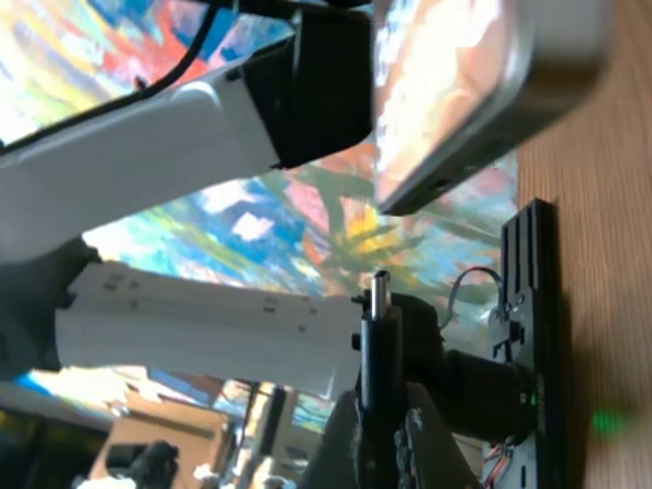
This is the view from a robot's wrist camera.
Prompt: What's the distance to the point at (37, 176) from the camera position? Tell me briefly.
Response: From where the picture was taken, the point at (37, 176) is about 26.4 cm away.

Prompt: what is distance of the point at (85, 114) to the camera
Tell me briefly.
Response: Along the camera's viewing axis, the point at (85, 114) is 26.7 cm out.

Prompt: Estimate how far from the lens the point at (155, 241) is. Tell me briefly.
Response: The range from the camera to the point at (155, 241) is 149.7 cm.

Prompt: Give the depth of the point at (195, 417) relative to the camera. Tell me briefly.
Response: The camera is separated from the point at (195, 417) by 332.2 cm.

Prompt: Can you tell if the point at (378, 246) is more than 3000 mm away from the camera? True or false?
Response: False

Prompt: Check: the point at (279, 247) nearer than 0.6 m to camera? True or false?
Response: False

